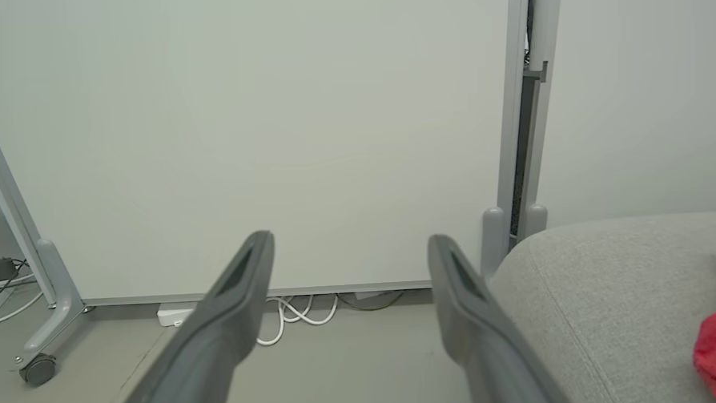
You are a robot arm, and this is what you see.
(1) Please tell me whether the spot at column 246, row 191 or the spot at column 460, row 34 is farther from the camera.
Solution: the spot at column 246, row 191
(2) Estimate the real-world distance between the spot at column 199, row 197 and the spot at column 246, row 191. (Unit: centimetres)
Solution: 9.8 centimetres
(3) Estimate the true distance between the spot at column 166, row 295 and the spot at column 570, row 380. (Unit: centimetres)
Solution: 86.0 centimetres
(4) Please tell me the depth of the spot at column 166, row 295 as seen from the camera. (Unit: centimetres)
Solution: 89.2 centimetres
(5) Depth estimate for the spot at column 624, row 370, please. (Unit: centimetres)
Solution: 27.3 centimetres
